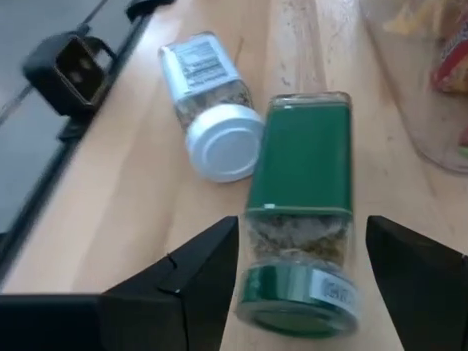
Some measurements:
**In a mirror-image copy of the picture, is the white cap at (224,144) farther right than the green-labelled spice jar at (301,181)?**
yes

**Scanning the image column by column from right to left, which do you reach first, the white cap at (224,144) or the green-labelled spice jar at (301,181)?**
the green-labelled spice jar

